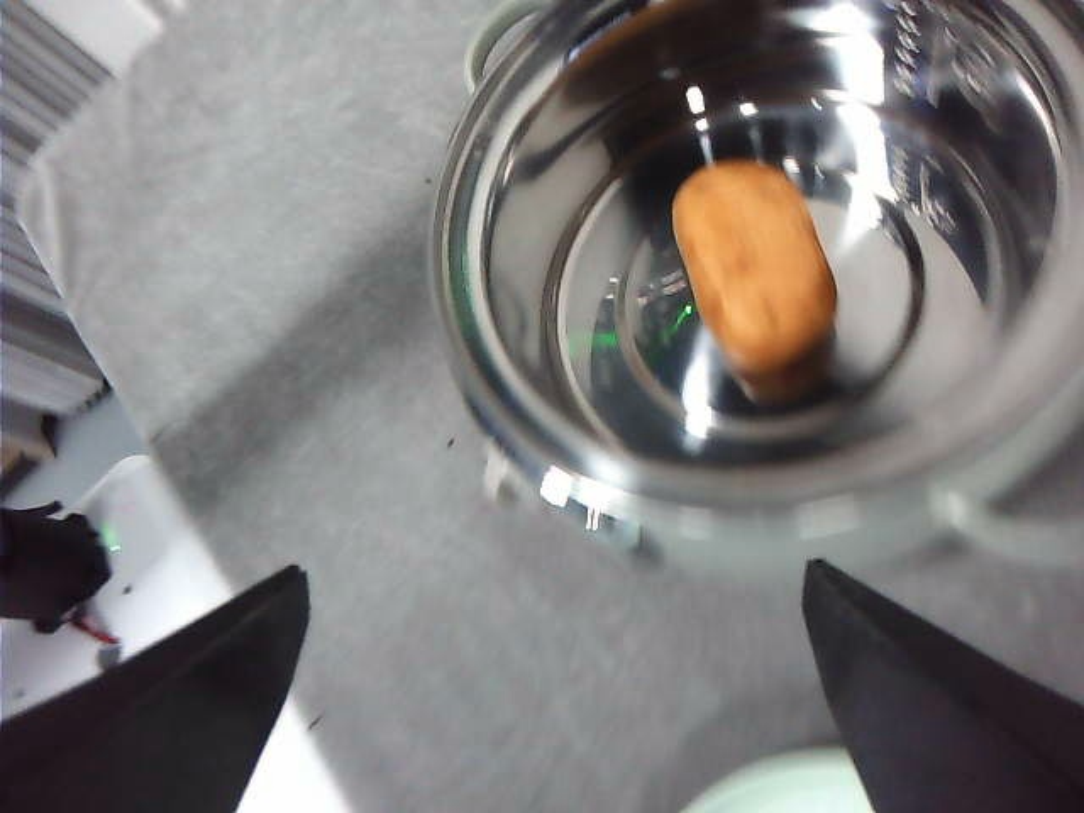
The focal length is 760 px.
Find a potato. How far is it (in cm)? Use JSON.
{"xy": [754, 271], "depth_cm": 29.1}
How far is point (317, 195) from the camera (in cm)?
52.1
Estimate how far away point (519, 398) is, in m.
0.275
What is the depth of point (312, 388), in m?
0.471
